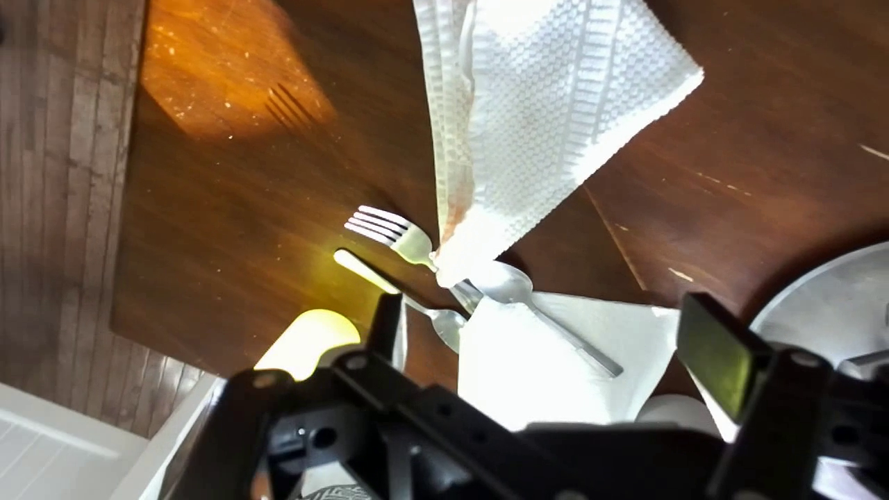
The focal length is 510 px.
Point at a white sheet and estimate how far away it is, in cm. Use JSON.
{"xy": [541, 369], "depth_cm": 41.5}
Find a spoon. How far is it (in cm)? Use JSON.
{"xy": [501, 282], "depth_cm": 37.3}
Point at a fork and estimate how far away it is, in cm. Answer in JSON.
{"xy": [411, 244], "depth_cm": 36.5}
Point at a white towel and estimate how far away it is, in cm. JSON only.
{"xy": [548, 132], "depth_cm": 28.8}
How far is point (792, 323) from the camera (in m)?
0.36
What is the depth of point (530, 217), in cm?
31.5
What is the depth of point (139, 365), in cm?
169.7
